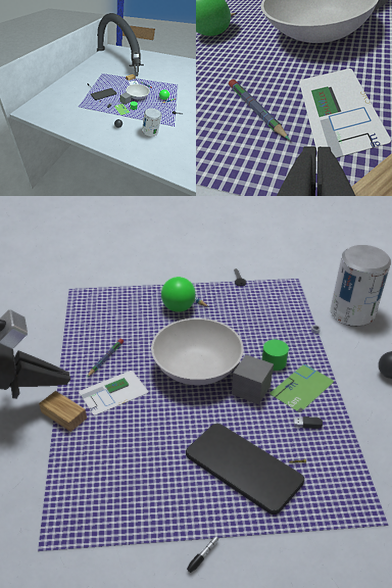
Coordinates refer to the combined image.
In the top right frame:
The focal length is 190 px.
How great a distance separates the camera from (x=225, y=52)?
24.9cm

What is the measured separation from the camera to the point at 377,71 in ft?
0.590

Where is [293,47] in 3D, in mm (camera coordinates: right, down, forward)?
(0, -61, 232)

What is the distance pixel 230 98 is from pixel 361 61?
0.445 feet

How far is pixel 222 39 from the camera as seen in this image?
271mm

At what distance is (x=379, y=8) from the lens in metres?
0.260

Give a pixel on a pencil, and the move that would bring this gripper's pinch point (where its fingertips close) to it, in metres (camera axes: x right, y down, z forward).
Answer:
[258,108], offset (-0.042, -0.023, 0.064)

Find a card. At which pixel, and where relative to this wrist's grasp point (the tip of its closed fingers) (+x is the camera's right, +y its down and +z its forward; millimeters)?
[342,113], offset (27, -19, 51)

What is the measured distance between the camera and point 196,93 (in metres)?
0.207

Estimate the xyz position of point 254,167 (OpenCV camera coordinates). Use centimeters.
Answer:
(-2.7, 4.9, 14.1)

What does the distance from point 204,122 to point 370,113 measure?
14.1cm

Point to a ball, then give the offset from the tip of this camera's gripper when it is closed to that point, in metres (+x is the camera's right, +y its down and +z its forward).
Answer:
[205, 15], offset (-0.115, -0.129, 0.140)

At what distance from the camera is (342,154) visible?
13.3cm

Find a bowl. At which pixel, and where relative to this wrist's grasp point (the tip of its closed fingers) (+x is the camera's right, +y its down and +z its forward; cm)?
(317, 15), offset (2.1, -14.5, 16.1)

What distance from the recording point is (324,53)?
0.214 meters

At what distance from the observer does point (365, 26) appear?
0.236 meters
